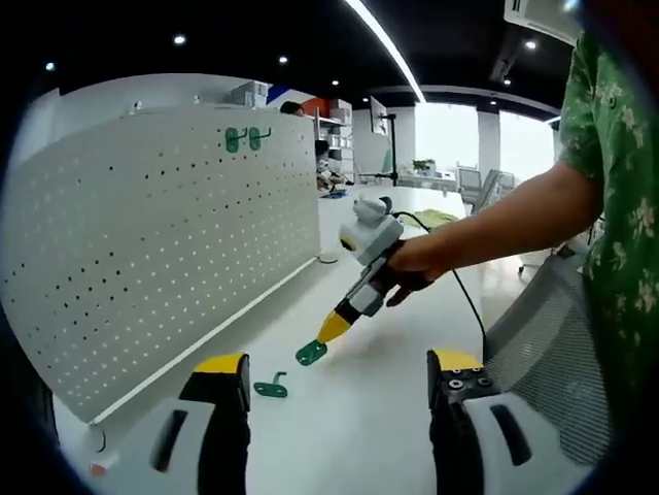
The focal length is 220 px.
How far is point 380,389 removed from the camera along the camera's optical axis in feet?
0.776

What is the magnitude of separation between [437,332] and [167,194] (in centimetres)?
46.3

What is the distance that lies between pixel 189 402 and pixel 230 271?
32.8 centimetres

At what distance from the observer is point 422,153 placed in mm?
4690

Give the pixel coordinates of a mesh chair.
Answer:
(561, 351)

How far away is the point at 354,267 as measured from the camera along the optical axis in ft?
1.782

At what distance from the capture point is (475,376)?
0.068 m

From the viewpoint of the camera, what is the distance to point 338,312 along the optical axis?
254 mm

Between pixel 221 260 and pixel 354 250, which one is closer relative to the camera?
pixel 354 250

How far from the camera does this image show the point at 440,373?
7.8 cm

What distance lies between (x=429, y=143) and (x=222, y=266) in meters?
5.592

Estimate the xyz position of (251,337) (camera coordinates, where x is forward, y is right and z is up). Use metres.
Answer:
(0.331, -0.142, -0.145)

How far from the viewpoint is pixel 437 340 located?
30.0 cm

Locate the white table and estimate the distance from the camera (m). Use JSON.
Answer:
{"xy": [350, 411], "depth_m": 0.209}

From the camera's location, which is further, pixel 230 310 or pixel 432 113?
pixel 432 113

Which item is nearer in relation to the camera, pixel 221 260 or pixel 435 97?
pixel 221 260

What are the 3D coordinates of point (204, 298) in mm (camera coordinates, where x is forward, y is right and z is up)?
(309, -217, -76)

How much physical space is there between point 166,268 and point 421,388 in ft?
1.268

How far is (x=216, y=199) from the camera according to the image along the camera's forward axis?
30.3cm

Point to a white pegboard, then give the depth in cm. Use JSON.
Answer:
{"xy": [175, 237], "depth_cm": 25.1}

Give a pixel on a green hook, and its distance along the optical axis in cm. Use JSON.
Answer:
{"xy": [311, 352], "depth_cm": 24.7}
